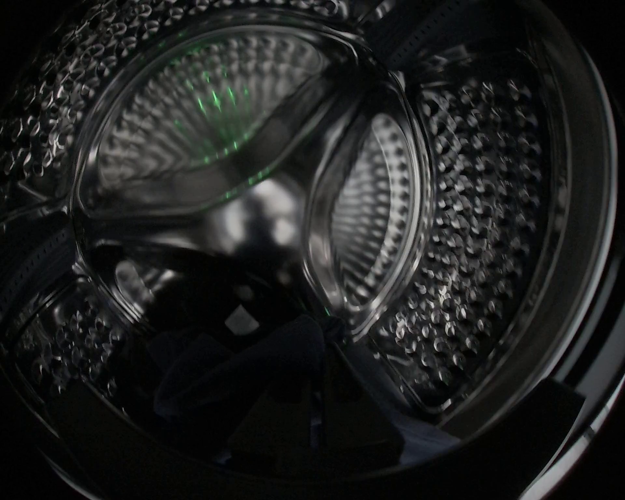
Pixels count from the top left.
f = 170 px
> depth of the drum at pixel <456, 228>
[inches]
approx. 7.4 inches
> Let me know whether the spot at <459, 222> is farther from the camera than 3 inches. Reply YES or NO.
YES
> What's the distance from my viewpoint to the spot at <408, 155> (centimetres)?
approx. 21.4 centimetres
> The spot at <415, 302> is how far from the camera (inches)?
approx. 9.0 inches
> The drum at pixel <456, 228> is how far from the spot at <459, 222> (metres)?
approx. 0.009 metres
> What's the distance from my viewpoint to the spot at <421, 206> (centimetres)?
approx. 23.8 centimetres
